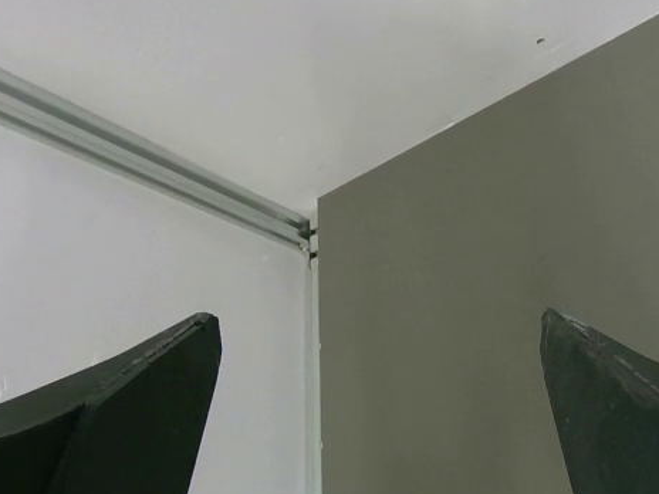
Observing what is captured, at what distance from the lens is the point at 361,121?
52.2cm

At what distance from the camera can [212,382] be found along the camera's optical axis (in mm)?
146

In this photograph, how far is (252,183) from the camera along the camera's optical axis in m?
0.612

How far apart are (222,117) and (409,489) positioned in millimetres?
360

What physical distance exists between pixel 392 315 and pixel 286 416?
0.171m

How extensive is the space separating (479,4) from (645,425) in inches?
15.28

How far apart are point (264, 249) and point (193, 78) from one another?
0.220 m

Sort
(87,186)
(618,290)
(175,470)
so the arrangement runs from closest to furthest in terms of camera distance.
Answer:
(175,470) < (618,290) < (87,186)

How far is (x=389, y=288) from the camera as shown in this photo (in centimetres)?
51.6

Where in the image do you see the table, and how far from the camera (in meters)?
[594, 196], 0.398 meters

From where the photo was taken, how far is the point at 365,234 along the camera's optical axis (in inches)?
22.17

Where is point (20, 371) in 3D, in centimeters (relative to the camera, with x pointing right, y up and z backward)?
(-22.8, -9.2, -42.6)

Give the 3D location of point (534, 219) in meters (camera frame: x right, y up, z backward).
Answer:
(0.163, 0.022, -0.428)

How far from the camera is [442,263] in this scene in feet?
1.577

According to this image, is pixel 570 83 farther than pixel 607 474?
Yes

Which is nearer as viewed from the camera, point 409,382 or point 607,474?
point 607,474

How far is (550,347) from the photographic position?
0.135 metres

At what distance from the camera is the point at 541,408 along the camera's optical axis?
0.376 meters
